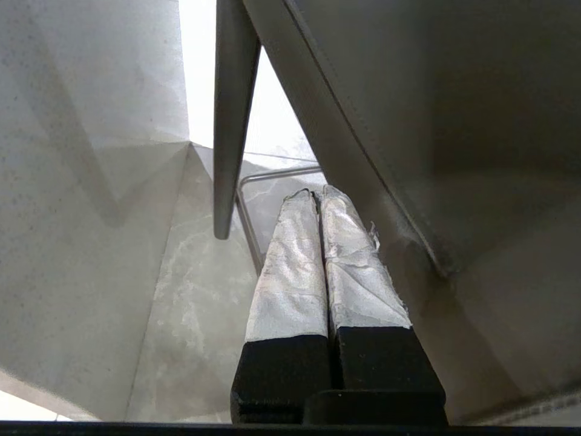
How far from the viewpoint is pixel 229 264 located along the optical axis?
72.1 cm

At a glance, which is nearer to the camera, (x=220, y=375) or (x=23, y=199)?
(x=23, y=199)

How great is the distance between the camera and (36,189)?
0.285m

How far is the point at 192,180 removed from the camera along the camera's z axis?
0.814 m

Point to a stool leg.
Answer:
(231,122)

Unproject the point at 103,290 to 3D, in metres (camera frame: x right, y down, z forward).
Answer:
(-0.214, 0.084, 0.443)

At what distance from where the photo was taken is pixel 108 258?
1.464ft

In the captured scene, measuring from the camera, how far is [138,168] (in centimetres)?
52.4

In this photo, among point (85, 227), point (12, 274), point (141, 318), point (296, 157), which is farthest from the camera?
point (296, 157)

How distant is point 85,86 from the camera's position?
1.141 feet

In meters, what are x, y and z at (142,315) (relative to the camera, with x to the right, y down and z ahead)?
(-0.229, 0.152, 0.601)

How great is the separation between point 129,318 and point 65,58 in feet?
1.176

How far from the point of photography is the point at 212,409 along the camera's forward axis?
1.919 feet

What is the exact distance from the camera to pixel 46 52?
0.920 ft

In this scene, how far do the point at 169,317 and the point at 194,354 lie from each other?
77mm

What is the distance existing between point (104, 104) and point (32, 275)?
0.623 ft

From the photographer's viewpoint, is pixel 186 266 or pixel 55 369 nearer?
pixel 55 369

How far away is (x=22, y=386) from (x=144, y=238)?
0.299 meters
